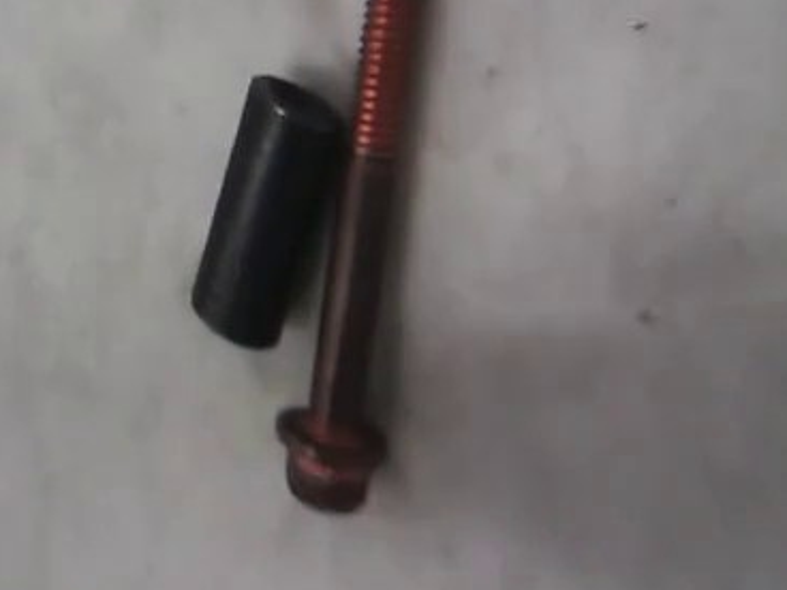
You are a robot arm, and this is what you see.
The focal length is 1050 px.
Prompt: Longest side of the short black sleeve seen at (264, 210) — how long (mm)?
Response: 46 millimetres.

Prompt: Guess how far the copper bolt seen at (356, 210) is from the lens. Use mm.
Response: 178 millimetres.

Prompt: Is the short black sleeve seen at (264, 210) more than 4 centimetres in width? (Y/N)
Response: N.

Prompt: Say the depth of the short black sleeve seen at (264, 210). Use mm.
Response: 179 millimetres.

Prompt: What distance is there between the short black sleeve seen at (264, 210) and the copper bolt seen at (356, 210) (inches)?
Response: 0.6 inches.

